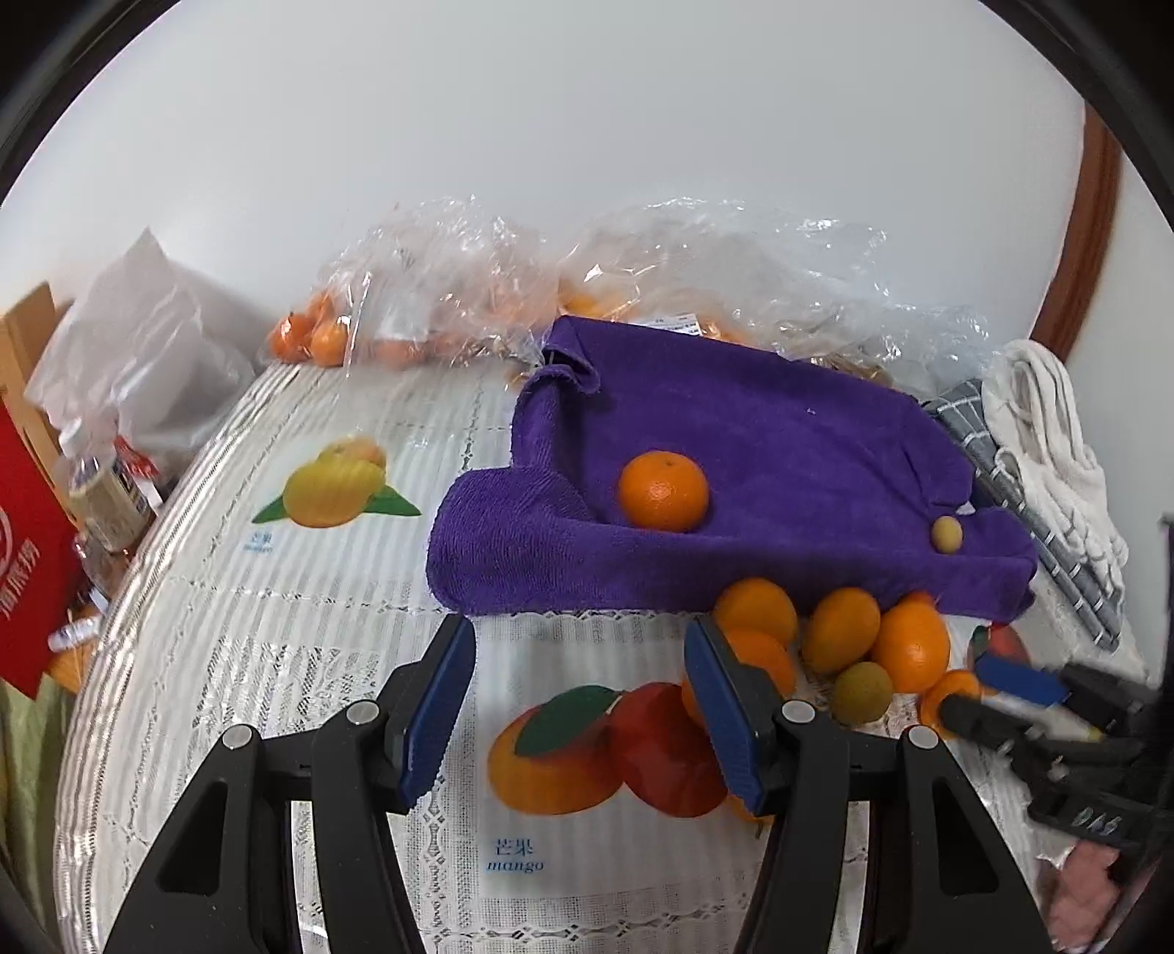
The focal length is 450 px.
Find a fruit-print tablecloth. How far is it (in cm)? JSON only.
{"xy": [308, 632], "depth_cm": 14.7}
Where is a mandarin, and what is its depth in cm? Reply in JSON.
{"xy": [663, 490], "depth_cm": 18.9}
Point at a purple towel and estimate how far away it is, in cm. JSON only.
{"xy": [770, 454], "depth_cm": 26.7}
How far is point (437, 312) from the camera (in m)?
0.27
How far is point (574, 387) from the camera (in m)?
0.24
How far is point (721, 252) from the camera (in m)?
0.33
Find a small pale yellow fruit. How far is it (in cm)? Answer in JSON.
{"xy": [947, 534], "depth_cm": 21.7}
